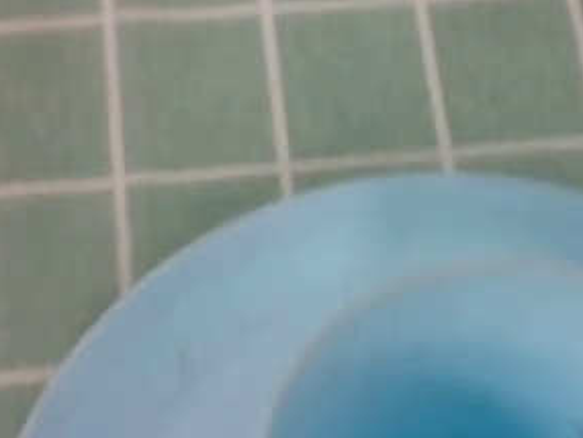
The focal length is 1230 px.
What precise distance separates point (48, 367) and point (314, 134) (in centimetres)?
8.4

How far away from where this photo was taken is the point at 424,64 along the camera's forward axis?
309 millimetres

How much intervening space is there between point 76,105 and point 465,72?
0.314 ft

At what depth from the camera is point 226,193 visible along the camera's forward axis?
297 millimetres

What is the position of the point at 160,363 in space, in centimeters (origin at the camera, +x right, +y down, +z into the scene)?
(-2.9, 3.2, 27.2)

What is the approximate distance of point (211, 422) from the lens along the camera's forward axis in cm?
27.9

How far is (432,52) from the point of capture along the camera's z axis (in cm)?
31.1

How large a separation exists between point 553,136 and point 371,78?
1.86 inches

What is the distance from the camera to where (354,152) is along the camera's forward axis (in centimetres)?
30.2

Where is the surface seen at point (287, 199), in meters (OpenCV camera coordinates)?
(-0.001, -0.004, 0.283)

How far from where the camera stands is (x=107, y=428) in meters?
0.27

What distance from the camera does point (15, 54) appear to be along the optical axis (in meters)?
0.31

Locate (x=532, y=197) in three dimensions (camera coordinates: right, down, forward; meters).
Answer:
(0.055, -0.005, 0.282)

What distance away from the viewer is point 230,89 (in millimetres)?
309

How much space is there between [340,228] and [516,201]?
0.134ft

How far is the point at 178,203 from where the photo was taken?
0.30 meters

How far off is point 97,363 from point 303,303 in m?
0.05

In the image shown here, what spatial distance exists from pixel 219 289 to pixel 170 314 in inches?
0.48
